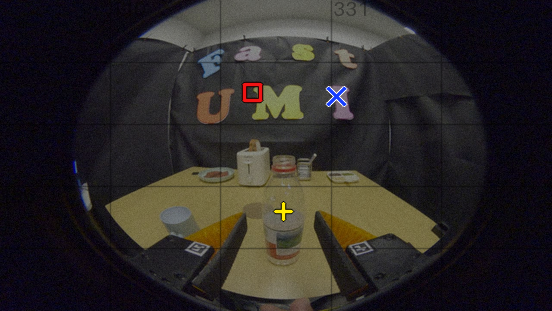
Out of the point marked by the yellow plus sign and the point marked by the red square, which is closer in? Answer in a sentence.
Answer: The nearer one is the point marked by the yellow plus sign.
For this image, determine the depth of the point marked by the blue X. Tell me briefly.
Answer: Around 837 mm.
